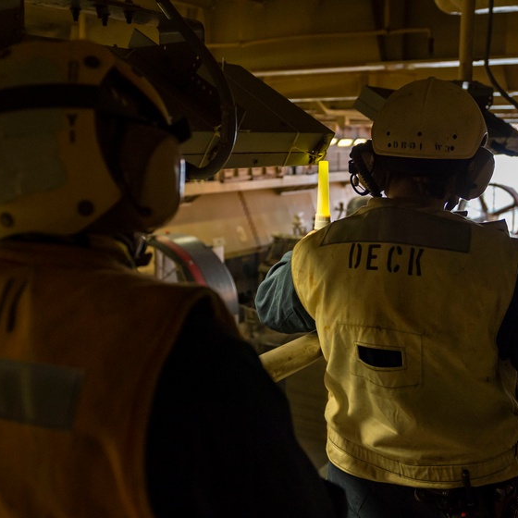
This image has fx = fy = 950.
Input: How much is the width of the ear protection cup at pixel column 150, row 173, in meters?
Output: Around 0.09 m
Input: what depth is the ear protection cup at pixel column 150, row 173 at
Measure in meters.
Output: Around 1.27 m
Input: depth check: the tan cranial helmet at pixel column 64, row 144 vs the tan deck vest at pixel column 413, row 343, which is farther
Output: The tan deck vest
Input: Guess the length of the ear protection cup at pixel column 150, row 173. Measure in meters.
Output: Around 0.14 m
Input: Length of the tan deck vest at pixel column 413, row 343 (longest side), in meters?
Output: Around 0.54 m
